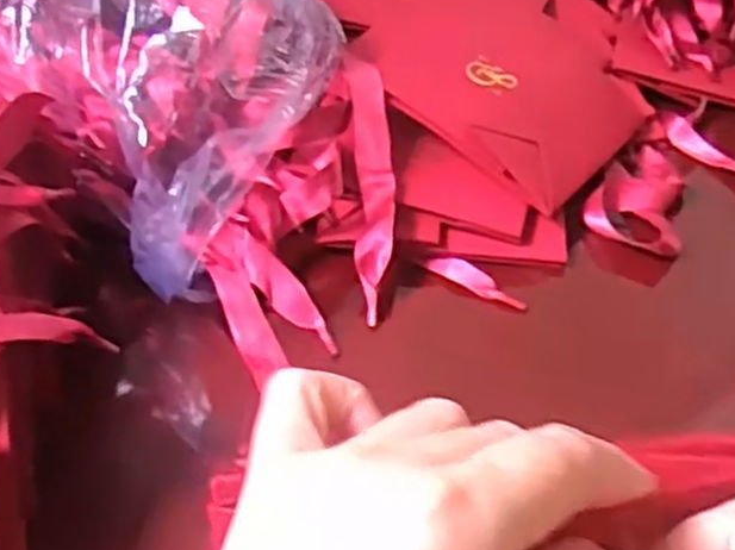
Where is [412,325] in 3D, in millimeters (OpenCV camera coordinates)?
(23, 26, 476)

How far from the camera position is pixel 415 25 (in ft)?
2.039

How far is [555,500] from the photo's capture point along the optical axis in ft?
0.606

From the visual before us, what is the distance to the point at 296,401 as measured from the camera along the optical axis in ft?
0.733

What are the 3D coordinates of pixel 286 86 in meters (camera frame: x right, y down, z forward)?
(-0.043, -0.099, 0.466)

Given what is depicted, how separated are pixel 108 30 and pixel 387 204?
17.8cm

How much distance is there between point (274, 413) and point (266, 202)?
285mm

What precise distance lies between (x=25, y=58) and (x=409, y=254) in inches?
9.43

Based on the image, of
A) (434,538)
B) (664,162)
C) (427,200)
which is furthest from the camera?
(664,162)

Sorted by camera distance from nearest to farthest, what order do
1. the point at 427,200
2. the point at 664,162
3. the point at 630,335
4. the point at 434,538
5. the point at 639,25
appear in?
1. the point at 434,538
2. the point at 630,335
3. the point at 427,200
4. the point at 664,162
5. the point at 639,25

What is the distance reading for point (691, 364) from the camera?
44.3 cm

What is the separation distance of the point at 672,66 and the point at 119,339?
1.396 feet

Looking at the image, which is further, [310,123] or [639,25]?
[639,25]

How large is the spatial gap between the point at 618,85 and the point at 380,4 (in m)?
0.181

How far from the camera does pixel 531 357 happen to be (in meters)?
0.449

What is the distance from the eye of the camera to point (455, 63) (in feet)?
1.885

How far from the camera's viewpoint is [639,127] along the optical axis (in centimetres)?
59.7

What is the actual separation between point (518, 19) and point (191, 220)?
12.91 inches

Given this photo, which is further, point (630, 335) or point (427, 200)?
point (427, 200)

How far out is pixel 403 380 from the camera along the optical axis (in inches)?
17.19

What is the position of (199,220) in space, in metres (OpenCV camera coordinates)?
(-0.083, -0.027, 0.438)

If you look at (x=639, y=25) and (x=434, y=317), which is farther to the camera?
(x=639, y=25)

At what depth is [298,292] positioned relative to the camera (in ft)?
1.593
